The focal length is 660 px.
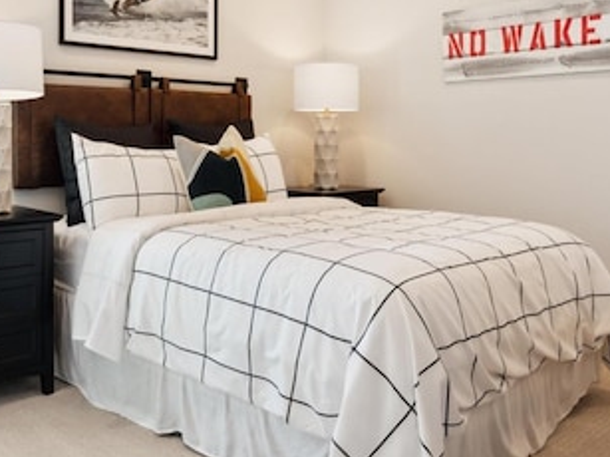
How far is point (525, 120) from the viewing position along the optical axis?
384cm

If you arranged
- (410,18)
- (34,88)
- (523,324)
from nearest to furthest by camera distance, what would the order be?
(523,324) < (34,88) < (410,18)

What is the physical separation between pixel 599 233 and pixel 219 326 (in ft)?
7.76

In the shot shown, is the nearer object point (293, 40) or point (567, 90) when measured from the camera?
point (567, 90)

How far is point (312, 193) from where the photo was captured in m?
4.14

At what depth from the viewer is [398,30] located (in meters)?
4.32

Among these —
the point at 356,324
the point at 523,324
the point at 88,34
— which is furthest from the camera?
the point at 88,34

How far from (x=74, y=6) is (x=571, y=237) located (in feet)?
8.52

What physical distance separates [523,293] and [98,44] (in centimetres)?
244

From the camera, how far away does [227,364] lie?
2132mm

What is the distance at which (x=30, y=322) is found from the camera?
107 inches

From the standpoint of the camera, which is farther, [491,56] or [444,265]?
[491,56]

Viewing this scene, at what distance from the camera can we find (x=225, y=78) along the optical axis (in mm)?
4140

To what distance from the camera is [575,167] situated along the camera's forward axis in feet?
12.2

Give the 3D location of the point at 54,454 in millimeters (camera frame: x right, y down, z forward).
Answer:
(-867, 767, 2308)

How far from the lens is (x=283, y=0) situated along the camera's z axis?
4.44 metres

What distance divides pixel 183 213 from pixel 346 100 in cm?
174

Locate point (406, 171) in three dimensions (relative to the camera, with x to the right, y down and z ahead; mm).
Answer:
(643, -384, 4401)

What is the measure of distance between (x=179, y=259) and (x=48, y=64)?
1562 millimetres

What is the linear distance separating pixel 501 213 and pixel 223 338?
92.8 inches

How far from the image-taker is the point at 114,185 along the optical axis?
290cm

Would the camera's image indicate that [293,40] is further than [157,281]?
Yes

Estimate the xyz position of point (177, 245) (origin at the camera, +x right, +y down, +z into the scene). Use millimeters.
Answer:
(-465, 57, 2390)
